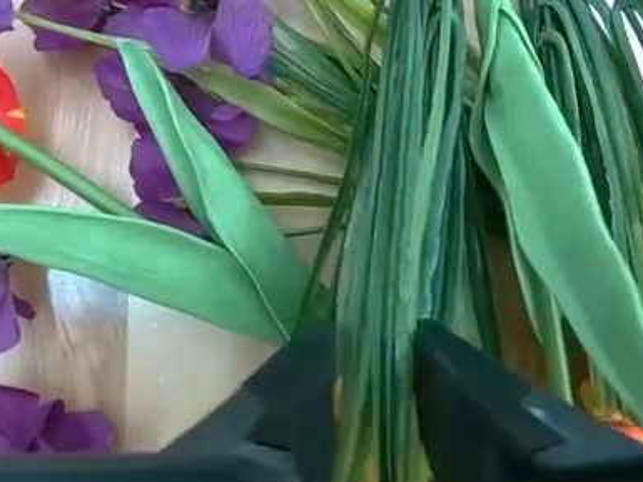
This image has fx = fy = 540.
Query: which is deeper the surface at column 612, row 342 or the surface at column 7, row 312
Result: surface at column 7, row 312
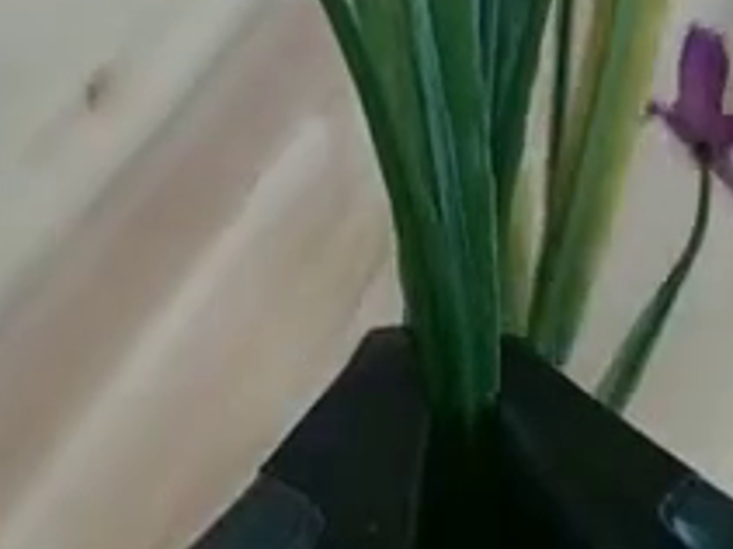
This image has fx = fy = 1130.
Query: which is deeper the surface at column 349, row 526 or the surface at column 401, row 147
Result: surface at column 401, row 147
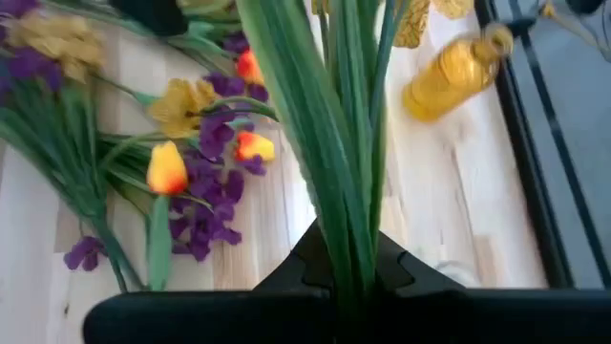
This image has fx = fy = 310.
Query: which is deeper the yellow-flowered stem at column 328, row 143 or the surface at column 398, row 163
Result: surface at column 398, row 163
